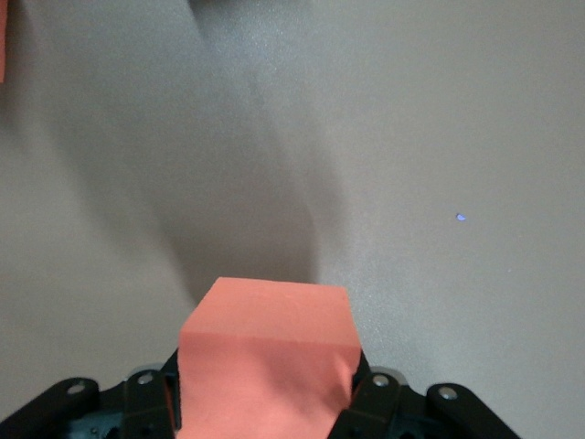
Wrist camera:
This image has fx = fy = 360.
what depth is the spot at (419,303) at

About 8.4 inches

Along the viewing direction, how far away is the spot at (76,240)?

About 8.1 inches

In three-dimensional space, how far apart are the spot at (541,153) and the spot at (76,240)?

About 10.7 inches

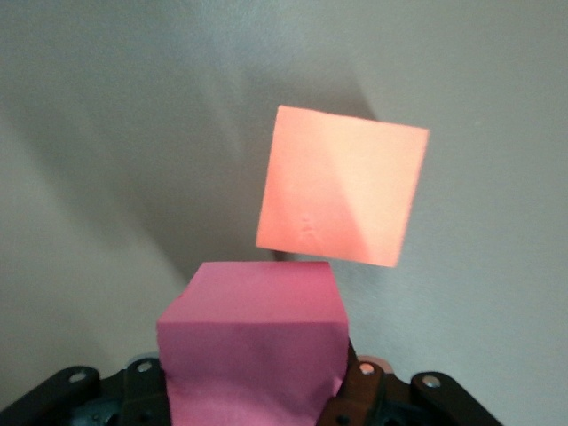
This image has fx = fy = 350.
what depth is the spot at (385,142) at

About 5.4 inches

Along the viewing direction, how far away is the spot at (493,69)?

About 7.5 inches

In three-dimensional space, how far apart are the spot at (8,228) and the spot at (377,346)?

About 9.4 inches

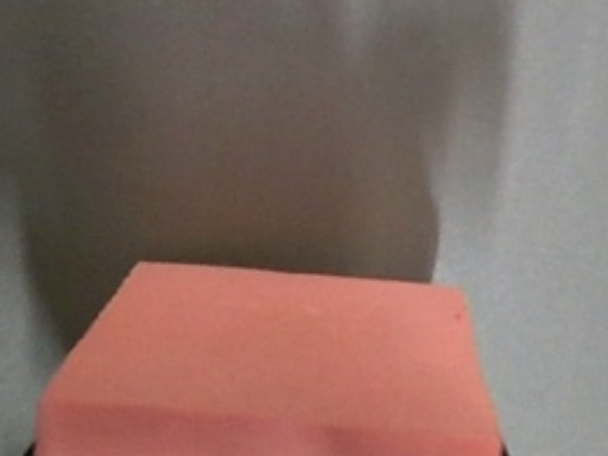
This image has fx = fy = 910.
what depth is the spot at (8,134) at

About 6.5 inches

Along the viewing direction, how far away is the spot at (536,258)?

About 7.3 inches

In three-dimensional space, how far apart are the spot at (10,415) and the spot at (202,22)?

About 3.6 inches

